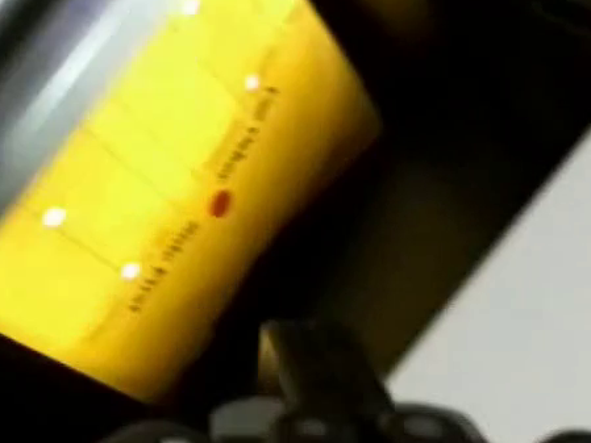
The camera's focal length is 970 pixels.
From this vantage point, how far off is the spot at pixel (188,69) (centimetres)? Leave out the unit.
48.5
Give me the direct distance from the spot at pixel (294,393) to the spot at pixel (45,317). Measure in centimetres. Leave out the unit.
37.4
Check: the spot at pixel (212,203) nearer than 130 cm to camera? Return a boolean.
true
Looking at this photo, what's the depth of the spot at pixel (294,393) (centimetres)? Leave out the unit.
13.8
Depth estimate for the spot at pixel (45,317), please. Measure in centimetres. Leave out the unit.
48.8
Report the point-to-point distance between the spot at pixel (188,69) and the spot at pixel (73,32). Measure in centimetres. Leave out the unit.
29.3
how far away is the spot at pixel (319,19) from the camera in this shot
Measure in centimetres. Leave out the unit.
54.4
